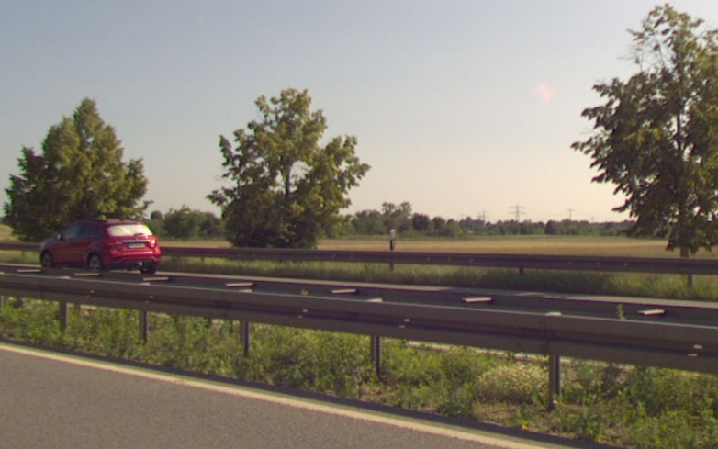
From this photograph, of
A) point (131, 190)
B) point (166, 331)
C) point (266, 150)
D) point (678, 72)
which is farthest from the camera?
point (131, 190)

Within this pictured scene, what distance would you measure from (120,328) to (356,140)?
833 inches

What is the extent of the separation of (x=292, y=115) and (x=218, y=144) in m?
3.06

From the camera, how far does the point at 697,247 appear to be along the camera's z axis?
2062cm

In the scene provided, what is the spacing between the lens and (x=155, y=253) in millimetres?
23777

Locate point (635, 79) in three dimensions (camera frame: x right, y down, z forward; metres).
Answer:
(6.84, -3.48, 22.12)

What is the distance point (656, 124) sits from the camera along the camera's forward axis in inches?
838

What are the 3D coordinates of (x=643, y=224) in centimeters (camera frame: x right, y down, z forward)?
(704, -1, 2221)

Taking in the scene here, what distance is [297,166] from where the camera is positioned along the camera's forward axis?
32.9 m

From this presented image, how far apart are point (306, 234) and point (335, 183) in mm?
2191

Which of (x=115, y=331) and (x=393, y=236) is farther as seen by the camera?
(x=393, y=236)

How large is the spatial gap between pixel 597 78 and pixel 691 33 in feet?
9.72

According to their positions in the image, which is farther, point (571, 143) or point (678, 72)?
point (571, 143)

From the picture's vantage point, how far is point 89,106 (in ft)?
142

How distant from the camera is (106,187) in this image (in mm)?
41542

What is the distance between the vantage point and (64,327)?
13.0m

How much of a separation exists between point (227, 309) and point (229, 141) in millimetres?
22861

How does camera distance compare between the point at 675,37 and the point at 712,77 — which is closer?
the point at 712,77

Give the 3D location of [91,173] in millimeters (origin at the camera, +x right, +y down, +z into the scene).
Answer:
(-12250, -2321, 42970)

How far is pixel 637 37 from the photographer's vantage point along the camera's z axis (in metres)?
22.4

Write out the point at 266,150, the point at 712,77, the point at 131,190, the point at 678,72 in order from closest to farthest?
the point at 712,77
the point at 678,72
the point at 266,150
the point at 131,190

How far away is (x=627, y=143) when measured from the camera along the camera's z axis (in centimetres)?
2032

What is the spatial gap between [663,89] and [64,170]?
1095 inches
